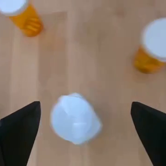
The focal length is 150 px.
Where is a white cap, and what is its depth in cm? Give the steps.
Position in the image: (75, 118)
Endpoints: (56, 102), (92, 138)
Size in the image = √((92 - 56)² + (138 - 102)²) = 51 px
Real size ≈ 4.4 cm
Depth = focal length × real size / size in the image = 150 × 4.4 / 51 = 12.9 cm
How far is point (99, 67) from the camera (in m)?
0.219
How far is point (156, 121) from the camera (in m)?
0.081
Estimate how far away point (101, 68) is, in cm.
21.8
